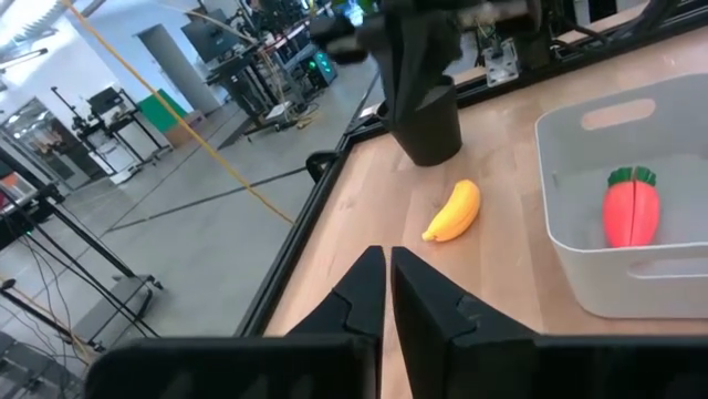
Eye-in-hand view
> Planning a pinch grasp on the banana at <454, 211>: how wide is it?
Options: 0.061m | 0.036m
0.036m
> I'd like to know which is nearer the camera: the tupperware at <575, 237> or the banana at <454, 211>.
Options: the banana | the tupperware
the tupperware
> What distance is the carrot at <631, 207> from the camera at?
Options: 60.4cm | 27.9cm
27.9cm
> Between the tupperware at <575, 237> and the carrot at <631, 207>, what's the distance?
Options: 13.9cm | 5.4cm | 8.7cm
5.4cm
